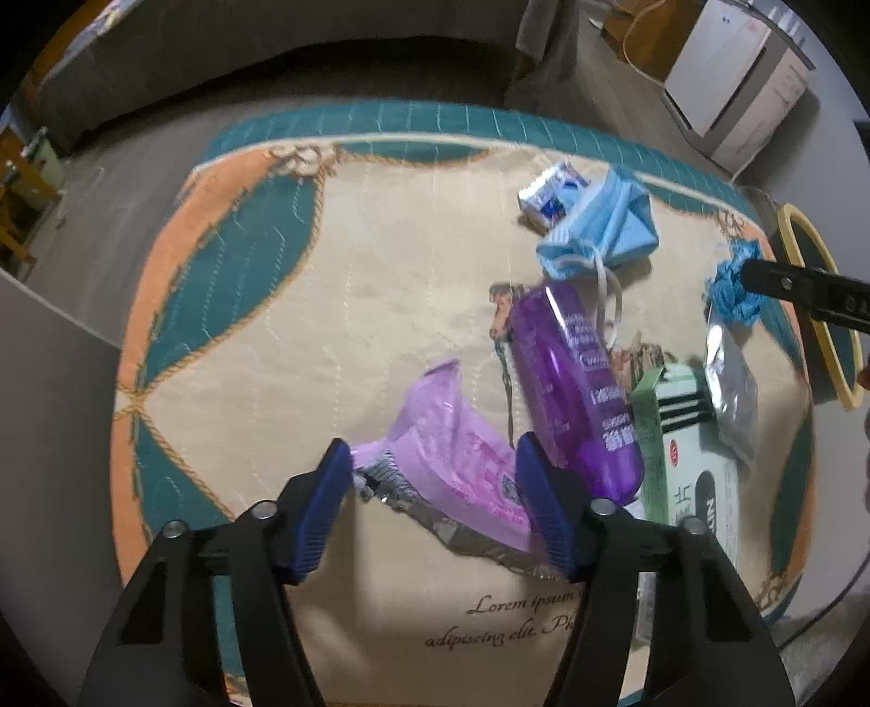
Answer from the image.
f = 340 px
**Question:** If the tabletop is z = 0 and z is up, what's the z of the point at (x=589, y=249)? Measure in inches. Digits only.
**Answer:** 1.2

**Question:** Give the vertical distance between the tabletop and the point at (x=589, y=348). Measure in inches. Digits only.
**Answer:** 1.2

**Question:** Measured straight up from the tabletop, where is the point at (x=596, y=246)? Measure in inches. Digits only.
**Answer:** 1.3

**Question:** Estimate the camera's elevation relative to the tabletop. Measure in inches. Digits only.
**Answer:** 5.2

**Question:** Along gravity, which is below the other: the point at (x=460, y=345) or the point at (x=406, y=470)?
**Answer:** point at (x=460, y=345)

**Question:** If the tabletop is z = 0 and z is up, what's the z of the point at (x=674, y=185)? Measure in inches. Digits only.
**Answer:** 0.6

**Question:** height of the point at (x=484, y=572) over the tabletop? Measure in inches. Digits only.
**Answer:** 0.0

